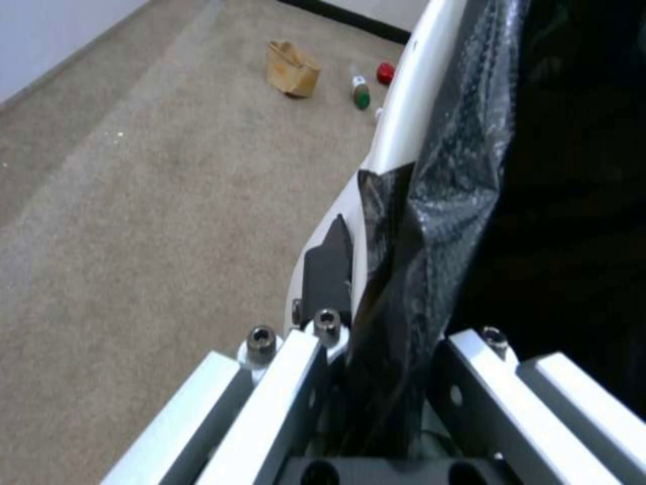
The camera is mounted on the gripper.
Find the depth of the point at (91, 322). Use cm. No need to be exact.
42 centimetres

Find the depth of the point at (303, 25). Use cm. No need to be exact.
136 centimetres

Find the depth of the point at (229, 20). Use cm. No need to be exact.
119 centimetres

Find the depth of the point at (233, 120). Use cm. No need to be exact.
79 centimetres

